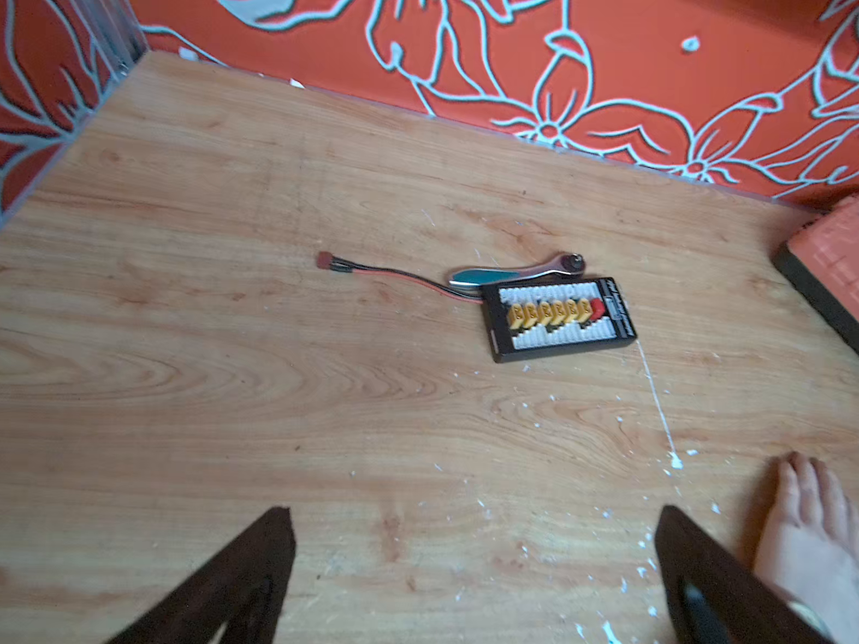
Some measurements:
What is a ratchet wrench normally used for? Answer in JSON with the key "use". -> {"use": "tightening and loosening nuts and bolts"}
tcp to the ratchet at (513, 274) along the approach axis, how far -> 27.9 centimeters.
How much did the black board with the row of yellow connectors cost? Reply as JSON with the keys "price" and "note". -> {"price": null, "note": "The price can't be told from the photo."}
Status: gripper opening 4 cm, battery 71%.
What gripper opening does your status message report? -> 4 cm
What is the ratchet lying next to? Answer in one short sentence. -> The ratchet is lying right next to the black board with yellow connectors.
